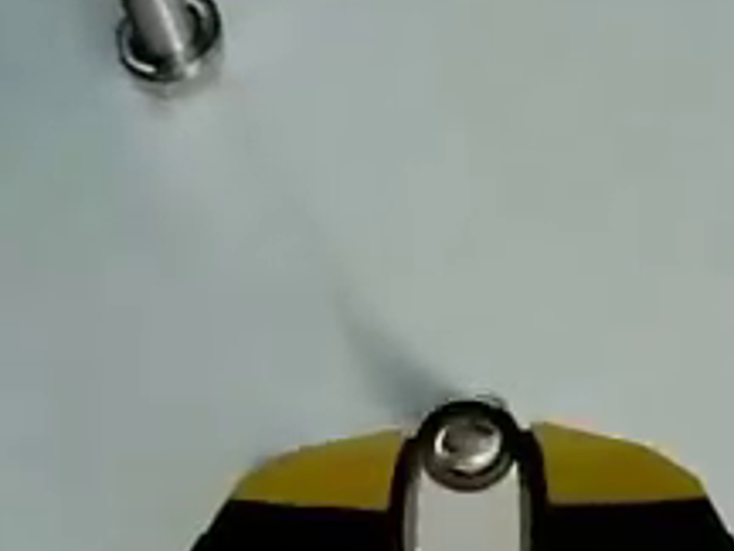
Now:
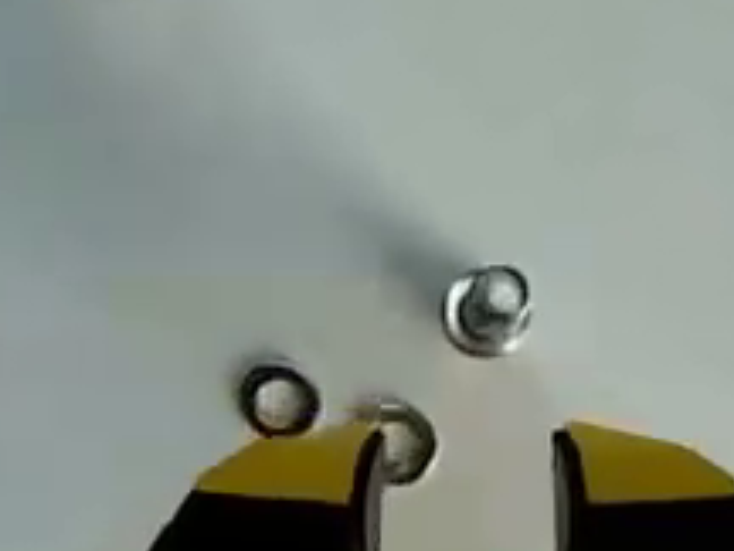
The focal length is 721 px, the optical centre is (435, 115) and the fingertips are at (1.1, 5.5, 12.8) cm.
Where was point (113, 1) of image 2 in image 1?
[152, 144]
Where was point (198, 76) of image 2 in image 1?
[228, 215]
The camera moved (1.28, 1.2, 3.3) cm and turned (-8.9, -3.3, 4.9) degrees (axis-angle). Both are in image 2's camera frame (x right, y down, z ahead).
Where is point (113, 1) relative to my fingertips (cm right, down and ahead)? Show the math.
In image 1: (152, 144)
Lens distortion: too large to triangulate
Depth by eye ~ 18.6 cm
Right of the camera ~ -9.0 cm
Down from the camera ~ -3.2 cm
Offset = (right, down, depth) - fingertips = (-9.0, -3.2, 18.6) - (1.1, 5.5, 12.8) = (-10.1, -8.7, 5.8) cm
If I closed now, would that point be between the fingertips? no
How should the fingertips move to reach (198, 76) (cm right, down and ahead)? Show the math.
In image 1: (228, 215)
Lens distortion: small
Corrected for the turn = (228, 215) rotated by (8.9, 3.3, -4.9) degrees = (279, 117)
Parallax in x = 279 - 198 = 81 px
Pixels from centre = 279 - 435 = -156 px
Depth = (focal length * move right - pixels from centre * move ahead) / parallax = (721 * 1.28 - (-156) * 3.3) / 81 = (922.88 - (-514.8)) / 81 = 1437.68 / 81 = 17.7 cm
Right of the camera ~ -6.1 cm
Down from the camera ~ -1.0 cm
Offset = (right, down, depth) - fingertips = (-6.1, -1.0, 17.7) - (1.1, 5.5, 12.8) = (-7.2, -6.5, 4.9) cm
If I closed now, would that point be between the fingertips? no
